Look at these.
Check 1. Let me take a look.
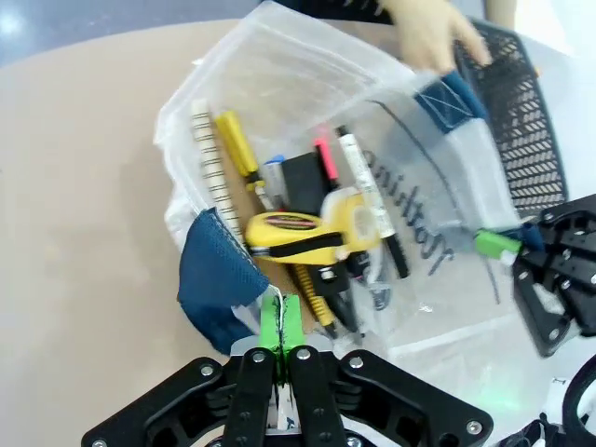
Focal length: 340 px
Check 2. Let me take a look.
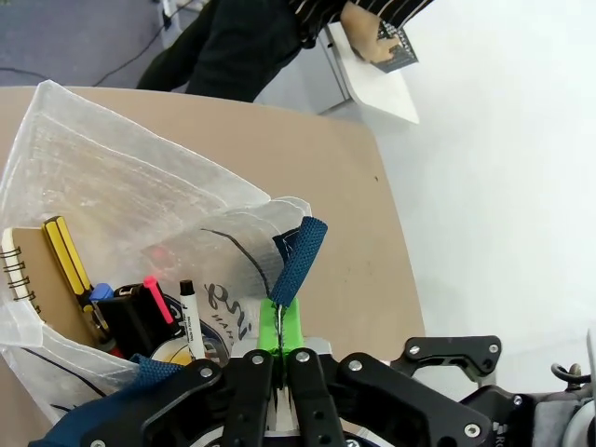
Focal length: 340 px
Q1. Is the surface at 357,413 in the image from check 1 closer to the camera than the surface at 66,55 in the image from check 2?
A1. Yes.

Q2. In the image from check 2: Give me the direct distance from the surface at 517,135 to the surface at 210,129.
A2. 120.6 cm.

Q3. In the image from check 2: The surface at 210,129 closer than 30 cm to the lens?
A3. No.

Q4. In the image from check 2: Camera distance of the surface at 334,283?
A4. 56.9 cm.

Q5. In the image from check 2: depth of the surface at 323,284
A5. 54.4 cm.

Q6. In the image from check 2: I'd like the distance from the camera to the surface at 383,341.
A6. 65.4 cm.

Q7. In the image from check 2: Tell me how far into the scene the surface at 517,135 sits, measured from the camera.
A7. 109.7 cm.

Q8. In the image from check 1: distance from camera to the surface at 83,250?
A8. 29.5 cm.

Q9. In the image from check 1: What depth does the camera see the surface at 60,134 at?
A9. 29.1 cm.

